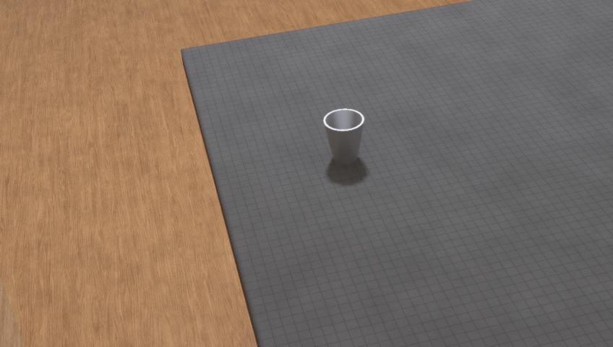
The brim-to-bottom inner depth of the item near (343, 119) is 0.05 m.
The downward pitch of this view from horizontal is 36 degrees.
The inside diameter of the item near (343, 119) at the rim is 0.04 m.
